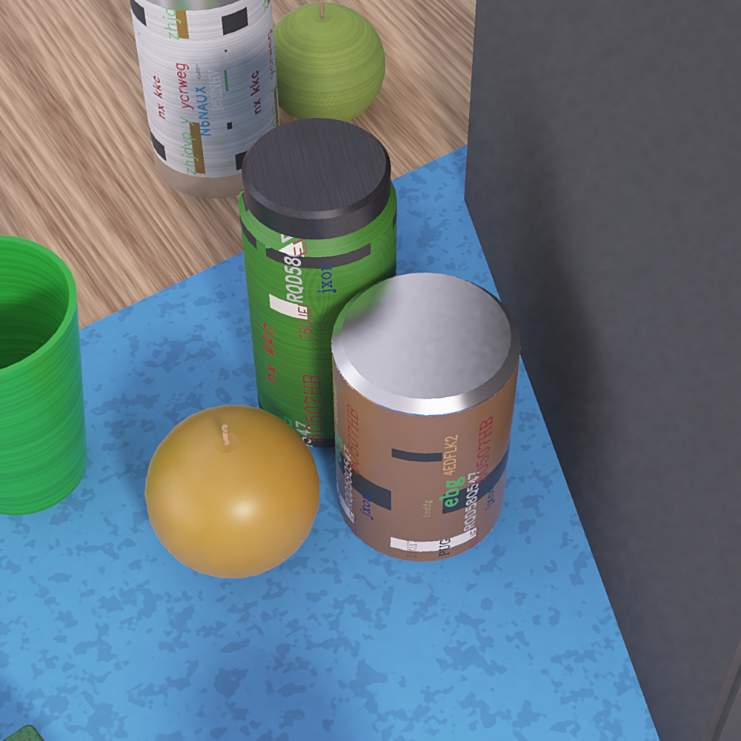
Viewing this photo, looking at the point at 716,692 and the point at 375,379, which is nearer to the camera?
the point at 716,692

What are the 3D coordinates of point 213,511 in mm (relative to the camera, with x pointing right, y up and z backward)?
(-62, -56, -576)

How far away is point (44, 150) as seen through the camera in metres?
0.804

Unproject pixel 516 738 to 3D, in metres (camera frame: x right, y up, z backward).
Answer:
(0.058, -0.145, -0.574)

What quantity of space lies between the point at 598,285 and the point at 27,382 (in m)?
0.225

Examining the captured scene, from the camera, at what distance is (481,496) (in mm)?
600

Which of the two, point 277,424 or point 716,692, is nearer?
point 716,692

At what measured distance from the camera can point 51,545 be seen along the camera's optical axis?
2.080 ft

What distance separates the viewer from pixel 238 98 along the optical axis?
73.2cm

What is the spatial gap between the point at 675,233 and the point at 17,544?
326 mm

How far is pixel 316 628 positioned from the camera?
1.990 ft

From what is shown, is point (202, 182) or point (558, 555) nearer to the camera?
point (558, 555)

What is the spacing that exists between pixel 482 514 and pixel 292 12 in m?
0.322

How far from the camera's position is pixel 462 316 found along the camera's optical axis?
571 millimetres

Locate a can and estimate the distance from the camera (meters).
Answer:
(423,413), 0.545 meters

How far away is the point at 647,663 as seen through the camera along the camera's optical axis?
0.573 metres

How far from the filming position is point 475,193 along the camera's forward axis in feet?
2.444

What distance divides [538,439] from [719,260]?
0.816ft
